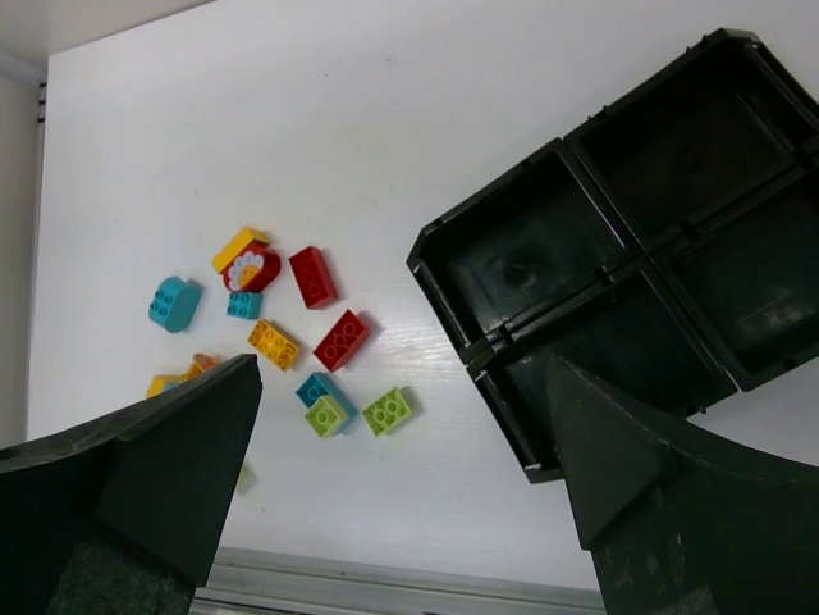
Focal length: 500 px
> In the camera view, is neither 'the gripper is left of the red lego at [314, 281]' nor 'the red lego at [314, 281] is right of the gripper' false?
No.
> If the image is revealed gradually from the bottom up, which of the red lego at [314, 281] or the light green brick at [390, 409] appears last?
The red lego.
